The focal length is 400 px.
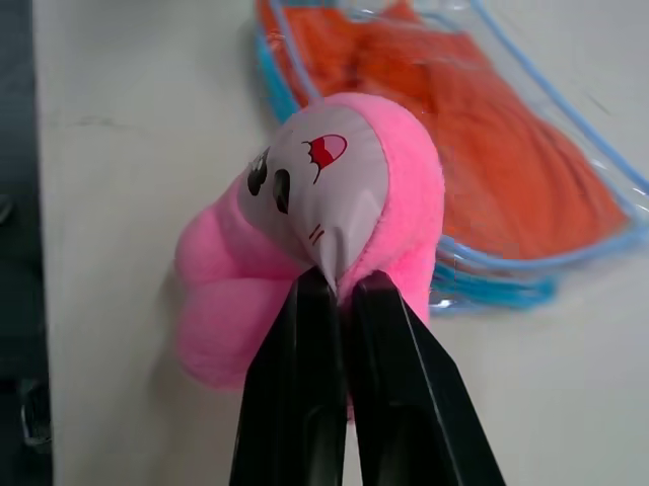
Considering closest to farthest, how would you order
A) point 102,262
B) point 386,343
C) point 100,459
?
point 386,343, point 100,459, point 102,262

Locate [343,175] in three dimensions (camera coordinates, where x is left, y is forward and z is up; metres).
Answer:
(-0.006, 0.086, 0.015)

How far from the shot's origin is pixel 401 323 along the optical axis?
0.226ft

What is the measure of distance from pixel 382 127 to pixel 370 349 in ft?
0.17

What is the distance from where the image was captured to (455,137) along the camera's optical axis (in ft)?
0.73

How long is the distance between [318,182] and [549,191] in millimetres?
179

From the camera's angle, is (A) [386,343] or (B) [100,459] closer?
(A) [386,343]

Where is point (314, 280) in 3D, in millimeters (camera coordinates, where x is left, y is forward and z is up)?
(0, 78, -7)

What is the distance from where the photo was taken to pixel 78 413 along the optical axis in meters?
0.14

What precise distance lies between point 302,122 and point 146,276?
104mm

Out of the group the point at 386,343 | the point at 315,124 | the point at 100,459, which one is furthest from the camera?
the point at 100,459

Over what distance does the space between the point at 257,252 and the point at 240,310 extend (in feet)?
0.06

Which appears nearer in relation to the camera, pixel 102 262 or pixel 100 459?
pixel 100 459

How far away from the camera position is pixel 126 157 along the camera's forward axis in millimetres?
203

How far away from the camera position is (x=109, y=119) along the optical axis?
21.5cm

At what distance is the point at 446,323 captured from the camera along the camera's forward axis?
176 millimetres

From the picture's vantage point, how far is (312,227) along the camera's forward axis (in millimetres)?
84

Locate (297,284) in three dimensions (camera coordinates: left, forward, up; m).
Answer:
(0.004, 0.077, -0.007)

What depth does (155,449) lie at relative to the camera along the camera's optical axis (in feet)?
0.44

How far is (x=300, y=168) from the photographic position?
94mm

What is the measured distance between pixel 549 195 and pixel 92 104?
0.26 m
